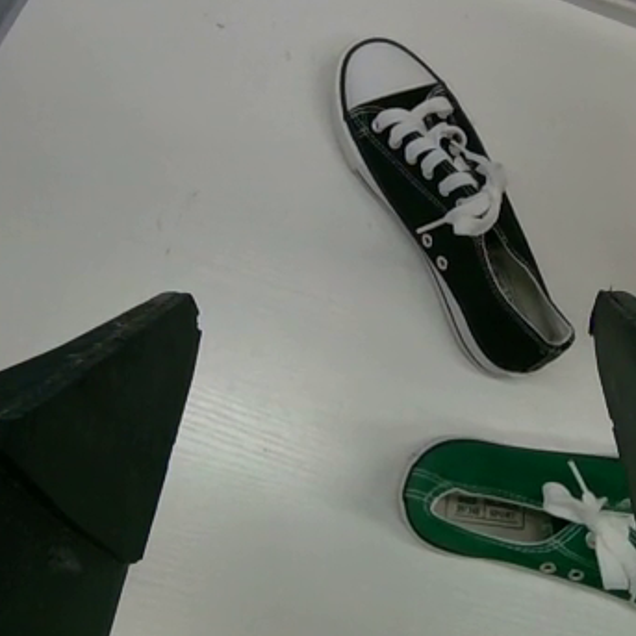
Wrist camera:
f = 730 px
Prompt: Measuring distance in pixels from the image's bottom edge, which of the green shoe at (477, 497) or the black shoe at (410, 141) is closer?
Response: the green shoe

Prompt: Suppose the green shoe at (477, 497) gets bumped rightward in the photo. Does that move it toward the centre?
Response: no

